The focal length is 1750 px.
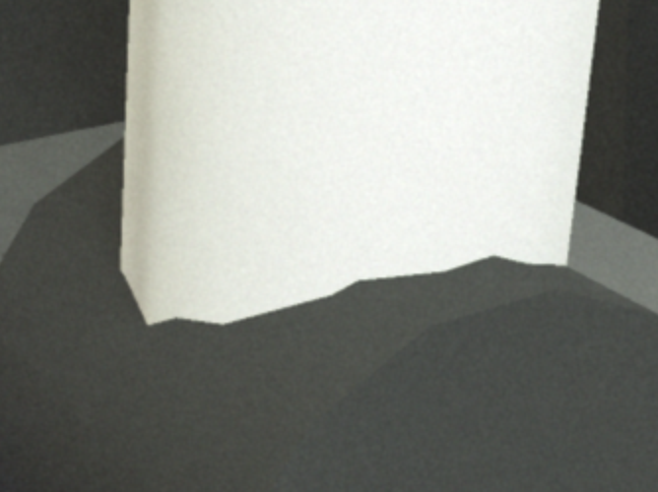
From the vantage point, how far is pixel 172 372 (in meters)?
0.28

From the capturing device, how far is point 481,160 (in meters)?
0.28

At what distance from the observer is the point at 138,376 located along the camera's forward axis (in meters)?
0.29

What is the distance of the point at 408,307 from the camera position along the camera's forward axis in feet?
0.87

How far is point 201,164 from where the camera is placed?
28.0 centimetres

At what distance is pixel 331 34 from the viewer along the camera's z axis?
265mm

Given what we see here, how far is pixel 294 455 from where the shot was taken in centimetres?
25.4

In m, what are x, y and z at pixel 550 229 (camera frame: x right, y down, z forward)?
(0.037, -0.003, 0.294)

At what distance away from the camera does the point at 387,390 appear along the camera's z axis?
0.849 ft

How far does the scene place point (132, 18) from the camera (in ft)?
0.97
